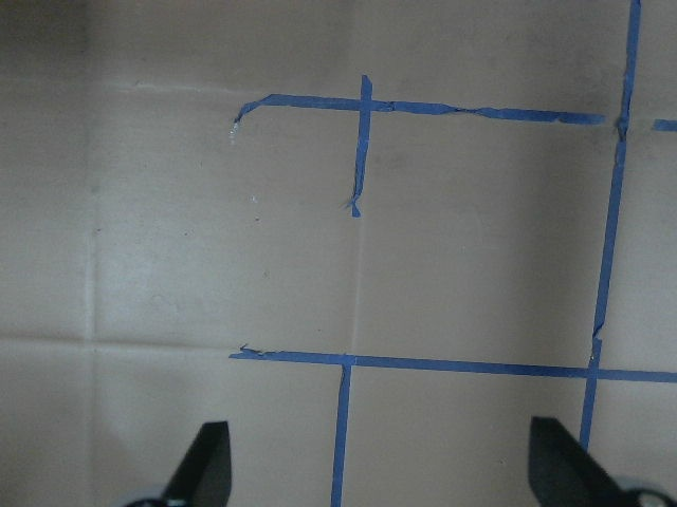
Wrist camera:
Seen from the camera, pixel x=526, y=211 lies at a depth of 46.0 centimetres.
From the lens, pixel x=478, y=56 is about 44.3 centimetres away.
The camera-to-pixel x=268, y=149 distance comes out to 45.2 centimetres.
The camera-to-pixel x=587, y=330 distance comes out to 47.4 centimetres.
